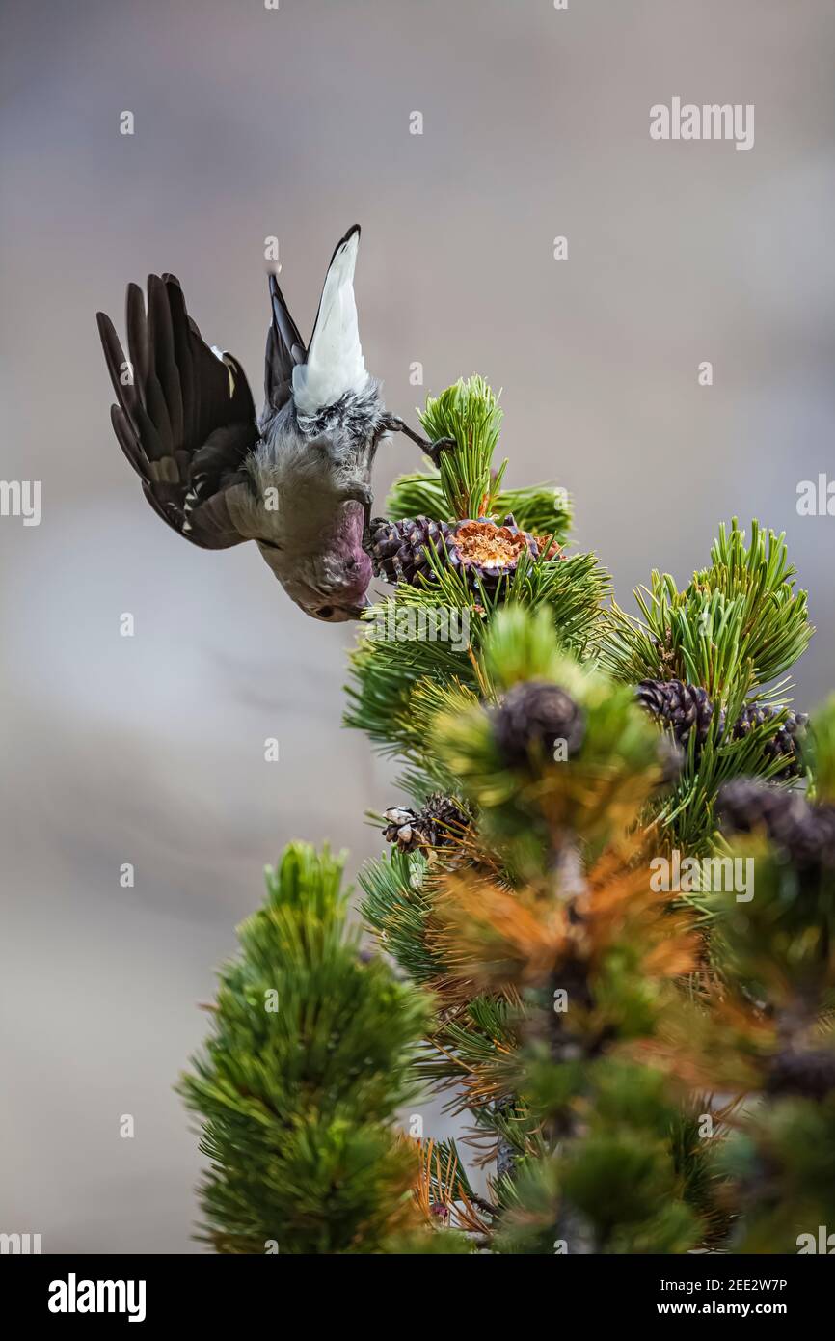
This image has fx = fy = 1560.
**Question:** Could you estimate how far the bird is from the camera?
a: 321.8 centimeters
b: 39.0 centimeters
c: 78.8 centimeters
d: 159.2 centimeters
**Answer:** c

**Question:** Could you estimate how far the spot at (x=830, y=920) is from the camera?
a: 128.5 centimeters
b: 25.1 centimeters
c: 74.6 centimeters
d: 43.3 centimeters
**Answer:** d

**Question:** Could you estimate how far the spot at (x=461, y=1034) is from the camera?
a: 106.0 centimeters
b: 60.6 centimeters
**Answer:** b

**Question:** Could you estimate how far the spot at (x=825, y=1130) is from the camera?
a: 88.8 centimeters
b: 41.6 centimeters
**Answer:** b

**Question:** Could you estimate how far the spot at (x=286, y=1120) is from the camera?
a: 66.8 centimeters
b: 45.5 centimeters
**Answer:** b

